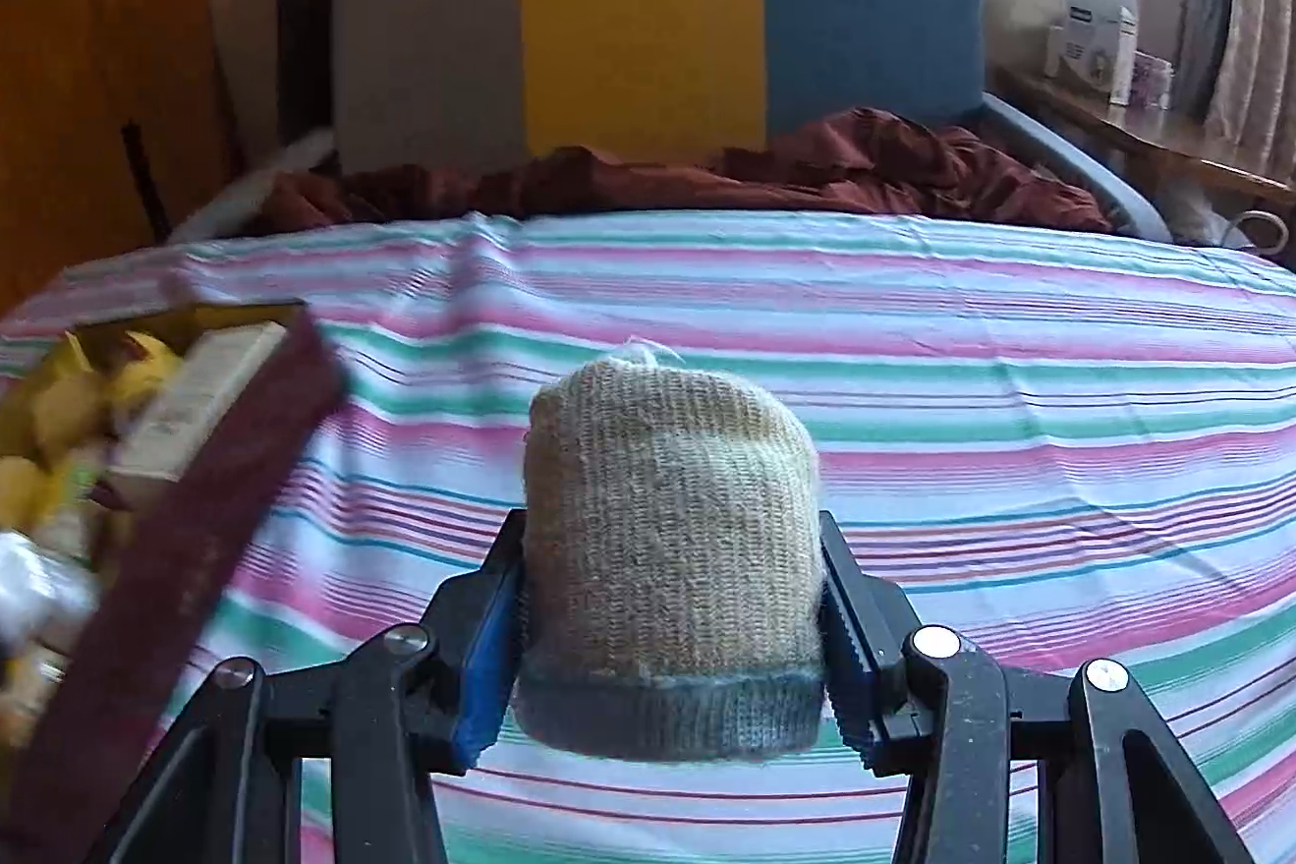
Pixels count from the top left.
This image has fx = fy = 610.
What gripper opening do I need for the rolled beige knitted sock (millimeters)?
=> 49 millimetres or so.
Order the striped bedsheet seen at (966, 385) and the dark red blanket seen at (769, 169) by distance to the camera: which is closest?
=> The striped bedsheet is closer.
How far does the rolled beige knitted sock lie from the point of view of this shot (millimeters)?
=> Looks like 88 millimetres.
